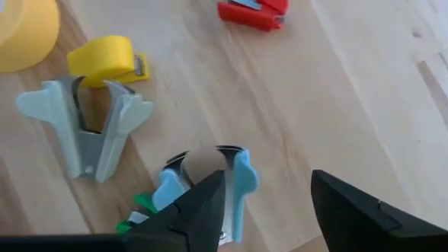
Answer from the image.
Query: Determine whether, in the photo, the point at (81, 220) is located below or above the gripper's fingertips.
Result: Below.
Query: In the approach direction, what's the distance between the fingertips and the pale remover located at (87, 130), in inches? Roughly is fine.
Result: 1 in.
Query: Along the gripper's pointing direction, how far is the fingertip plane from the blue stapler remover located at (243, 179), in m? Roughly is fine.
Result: 0.02 m.
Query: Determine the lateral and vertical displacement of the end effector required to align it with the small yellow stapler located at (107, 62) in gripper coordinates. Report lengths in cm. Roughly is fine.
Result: 8 cm left; 5 cm up.
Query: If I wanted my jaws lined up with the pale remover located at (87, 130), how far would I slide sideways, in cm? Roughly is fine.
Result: 10 cm left.
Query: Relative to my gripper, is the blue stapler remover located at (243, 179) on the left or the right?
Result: Left.
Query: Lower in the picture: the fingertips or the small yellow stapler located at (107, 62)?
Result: The fingertips.
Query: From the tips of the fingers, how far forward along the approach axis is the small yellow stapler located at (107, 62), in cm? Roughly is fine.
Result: 3 cm.
